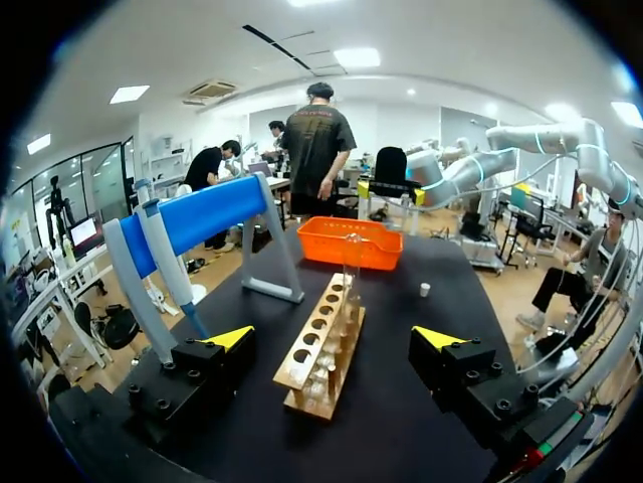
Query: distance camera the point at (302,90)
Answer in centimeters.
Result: roughly 345.0 centimeters
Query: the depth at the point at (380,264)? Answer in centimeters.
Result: roughly 56.4 centimeters
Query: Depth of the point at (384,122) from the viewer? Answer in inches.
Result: roughly 168.3 inches
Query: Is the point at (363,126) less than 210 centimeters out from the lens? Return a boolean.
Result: false
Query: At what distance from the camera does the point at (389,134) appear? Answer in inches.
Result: roughly 172.2 inches
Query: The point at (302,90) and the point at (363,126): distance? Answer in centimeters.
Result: roughly 171.5 centimeters
